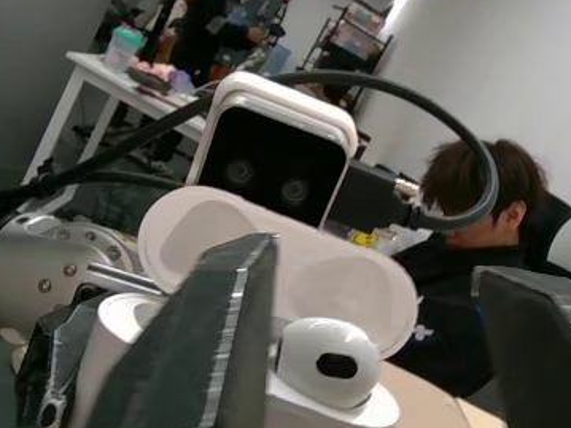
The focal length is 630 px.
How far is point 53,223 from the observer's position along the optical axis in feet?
0.916

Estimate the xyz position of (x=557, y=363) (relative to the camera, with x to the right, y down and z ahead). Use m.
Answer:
(0.033, 0.018, 0.072)

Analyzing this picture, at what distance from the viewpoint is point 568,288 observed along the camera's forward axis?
0.078 metres

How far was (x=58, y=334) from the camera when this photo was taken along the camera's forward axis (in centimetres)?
12.7

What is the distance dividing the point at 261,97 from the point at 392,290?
0.263ft

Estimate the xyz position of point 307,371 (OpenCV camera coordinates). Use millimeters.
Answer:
(4, 30, 119)

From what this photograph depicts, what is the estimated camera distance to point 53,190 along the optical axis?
267 millimetres

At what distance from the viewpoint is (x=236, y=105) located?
19.3cm

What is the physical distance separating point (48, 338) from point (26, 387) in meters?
0.010

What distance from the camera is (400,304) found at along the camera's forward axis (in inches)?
5.64

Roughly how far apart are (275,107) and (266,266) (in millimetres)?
106

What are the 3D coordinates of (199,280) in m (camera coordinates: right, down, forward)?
(-0.011, 0.008, 0.079)

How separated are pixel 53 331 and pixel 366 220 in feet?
0.384

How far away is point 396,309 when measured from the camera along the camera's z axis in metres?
0.142

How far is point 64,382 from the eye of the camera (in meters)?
0.120

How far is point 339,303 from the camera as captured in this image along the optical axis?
0.490ft
